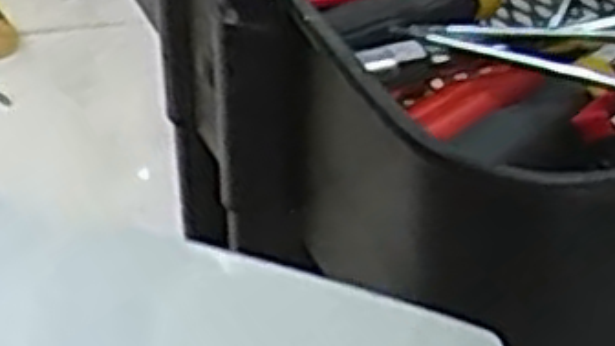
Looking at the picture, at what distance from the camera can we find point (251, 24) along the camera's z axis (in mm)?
342

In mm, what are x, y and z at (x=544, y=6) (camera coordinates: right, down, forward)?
(95, -67, 493)

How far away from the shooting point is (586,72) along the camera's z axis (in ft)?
1.312

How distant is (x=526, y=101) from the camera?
1.322ft

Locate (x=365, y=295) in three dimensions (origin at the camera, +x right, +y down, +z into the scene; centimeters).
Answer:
(0.7, 1.5, 14.9)

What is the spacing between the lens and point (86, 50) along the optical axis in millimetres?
1969

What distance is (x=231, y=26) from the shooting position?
0.346 metres

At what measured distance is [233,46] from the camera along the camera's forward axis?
0.351m

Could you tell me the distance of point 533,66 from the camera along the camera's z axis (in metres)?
0.399

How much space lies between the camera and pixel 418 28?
409mm

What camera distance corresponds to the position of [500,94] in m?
0.404
